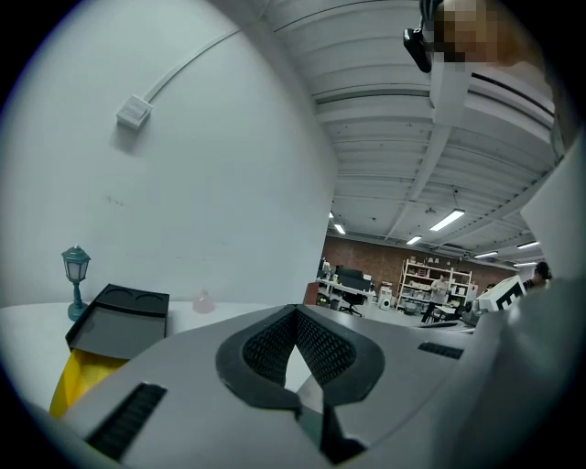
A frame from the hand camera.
<question>Of the surface at [285, 135] and the surface at [407, 160], which sits deeper in the scene?</question>
<answer>The surface at [407, 160] is farther.</answer>
<question>How far off is the surface at [362, 278] from whoever took this picture in meters?</question>
<answer>Roughly 3.17 m from the viewpoint.</answer>
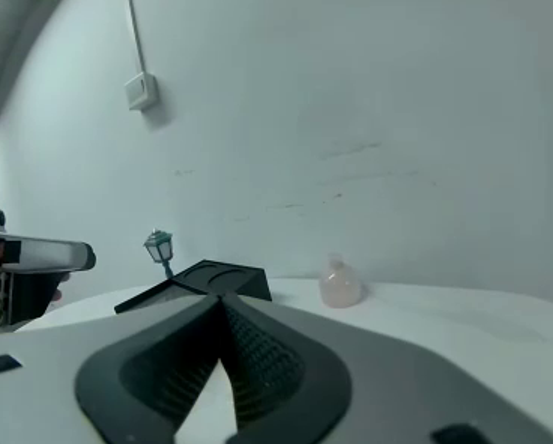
<question>Of the lantern near [158, 247] and the surface at [388, 63], which sits deeper in the scene?</question>
<answer>The lantern near [158, 247] is farther.</answer>
<question>How far off is the surface at [248, 372] from whoever took this picture in meters?</question>
<answer>Roughly 0.09 m from the viewpoint.</answer>
